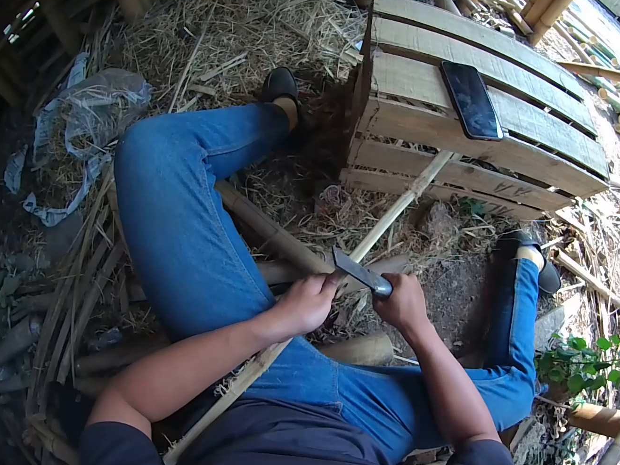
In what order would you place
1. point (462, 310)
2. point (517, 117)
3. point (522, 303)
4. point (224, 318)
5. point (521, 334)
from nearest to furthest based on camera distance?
1. point (224, 318)
2. point (517, 117)
3. point (521, 334)
4. point (522, 303)
5. point (462, 310)

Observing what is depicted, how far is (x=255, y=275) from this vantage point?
40.2 centimetres

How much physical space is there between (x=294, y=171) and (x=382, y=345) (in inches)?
18.50

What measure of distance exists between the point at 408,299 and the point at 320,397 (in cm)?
21.0

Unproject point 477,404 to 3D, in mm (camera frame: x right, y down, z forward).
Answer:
(254, 272, 340)

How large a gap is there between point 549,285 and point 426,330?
59.2cm

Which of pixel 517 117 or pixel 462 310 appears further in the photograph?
pixel 462 310

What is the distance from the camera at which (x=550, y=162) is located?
40.3 centimetres

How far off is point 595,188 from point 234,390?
32.67 inches

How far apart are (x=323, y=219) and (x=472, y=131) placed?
399 mm

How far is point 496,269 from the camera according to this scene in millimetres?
670

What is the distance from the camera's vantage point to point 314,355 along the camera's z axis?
0.420 meters

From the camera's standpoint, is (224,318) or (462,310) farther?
(462,310)

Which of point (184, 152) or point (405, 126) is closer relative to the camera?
point (184, 152)

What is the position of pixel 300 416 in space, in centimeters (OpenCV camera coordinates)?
(-2.2, 23.2, 31.6)

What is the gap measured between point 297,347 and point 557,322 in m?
0.796

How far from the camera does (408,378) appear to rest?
0.426 m

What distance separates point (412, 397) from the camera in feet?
1.340

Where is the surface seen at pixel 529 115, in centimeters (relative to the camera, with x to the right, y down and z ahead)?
(39.8, -23.6, 39.7)

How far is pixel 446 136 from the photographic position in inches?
17.07

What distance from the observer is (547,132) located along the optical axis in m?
0.391

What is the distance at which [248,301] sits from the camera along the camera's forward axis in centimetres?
37.9

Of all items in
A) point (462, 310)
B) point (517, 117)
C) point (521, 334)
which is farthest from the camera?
point (462, 310)
